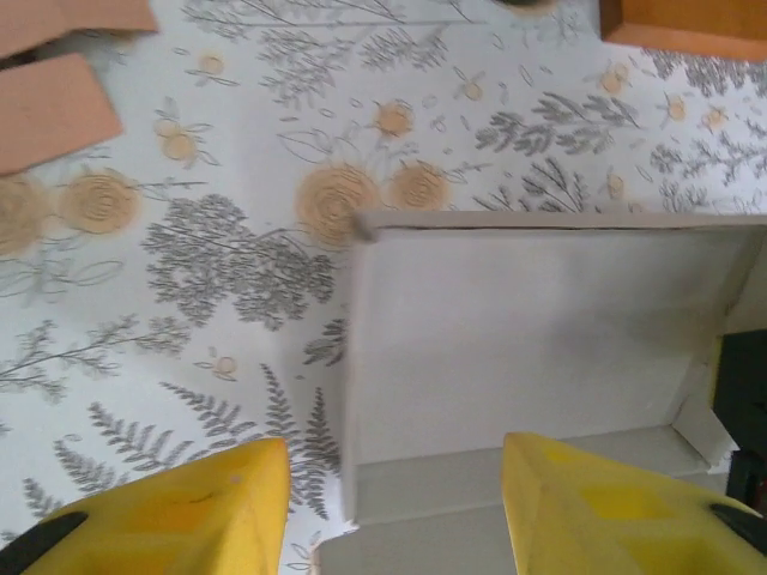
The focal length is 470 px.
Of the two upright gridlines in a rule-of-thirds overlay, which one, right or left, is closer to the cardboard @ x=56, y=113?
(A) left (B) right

(A)

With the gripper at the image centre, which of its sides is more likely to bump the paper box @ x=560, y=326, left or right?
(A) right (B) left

(A)

